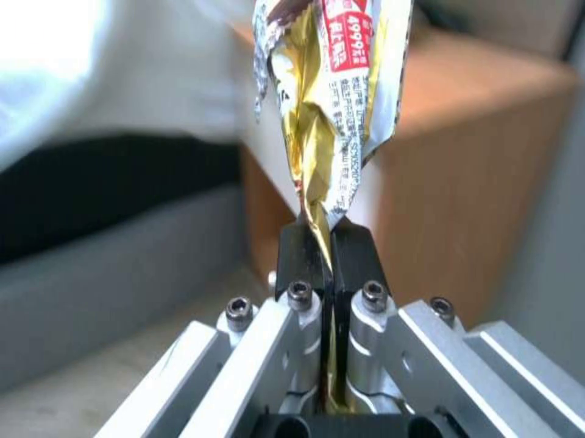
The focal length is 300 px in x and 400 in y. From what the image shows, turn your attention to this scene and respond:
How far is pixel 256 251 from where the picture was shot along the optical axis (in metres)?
0.697

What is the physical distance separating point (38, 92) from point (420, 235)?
1.408ft

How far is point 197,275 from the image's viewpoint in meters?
0.681

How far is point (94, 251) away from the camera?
1.770ft

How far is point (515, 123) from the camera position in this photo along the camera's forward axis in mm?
268

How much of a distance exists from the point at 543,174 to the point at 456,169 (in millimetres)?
189

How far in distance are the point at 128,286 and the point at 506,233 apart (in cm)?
64.5

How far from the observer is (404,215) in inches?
9.68

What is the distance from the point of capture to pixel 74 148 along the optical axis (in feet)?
1.499

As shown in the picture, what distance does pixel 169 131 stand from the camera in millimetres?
518

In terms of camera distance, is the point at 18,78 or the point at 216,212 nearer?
the point at 18,78

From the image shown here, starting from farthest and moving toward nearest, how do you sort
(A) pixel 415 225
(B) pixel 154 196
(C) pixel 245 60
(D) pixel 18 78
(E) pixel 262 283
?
(E) pixel 262 283 > (B) pixel 154 196 > (C) pixel 245 60 > (D) pixel 18 78 > (A) pixel 415 225

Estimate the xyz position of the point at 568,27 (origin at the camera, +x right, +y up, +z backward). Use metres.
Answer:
(0.309, 0.160, -0.330)

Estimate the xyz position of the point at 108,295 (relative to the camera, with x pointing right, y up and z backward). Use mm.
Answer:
(-359, -114, -574)

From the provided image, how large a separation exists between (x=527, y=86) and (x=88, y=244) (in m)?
0.656

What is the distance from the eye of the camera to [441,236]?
0.294 m

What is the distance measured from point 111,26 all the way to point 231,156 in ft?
0.880

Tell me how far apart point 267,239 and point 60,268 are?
0.388 m

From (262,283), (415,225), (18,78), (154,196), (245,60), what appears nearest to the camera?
(415,225)

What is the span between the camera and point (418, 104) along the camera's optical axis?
0.761 feet

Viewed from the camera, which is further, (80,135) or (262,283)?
(262,283)

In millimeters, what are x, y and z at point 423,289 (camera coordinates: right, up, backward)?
(147, -61, -334)

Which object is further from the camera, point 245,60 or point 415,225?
point 245,60
